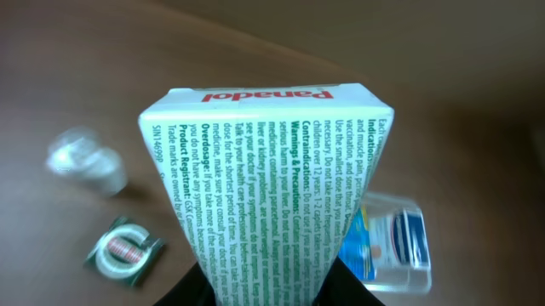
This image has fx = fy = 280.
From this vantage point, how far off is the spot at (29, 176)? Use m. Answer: Around 0.344 metres.
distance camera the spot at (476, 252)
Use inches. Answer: I'd estimate 22.6 inches.
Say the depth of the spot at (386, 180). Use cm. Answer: Estimated at 55.6 centimetres.
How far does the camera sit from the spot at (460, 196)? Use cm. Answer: The camera is 61.9 centimetres from the spot at (460, 196).
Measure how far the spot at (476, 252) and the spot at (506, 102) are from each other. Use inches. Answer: Approximately 17.0 inches.
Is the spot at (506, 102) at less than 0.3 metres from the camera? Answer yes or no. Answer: no
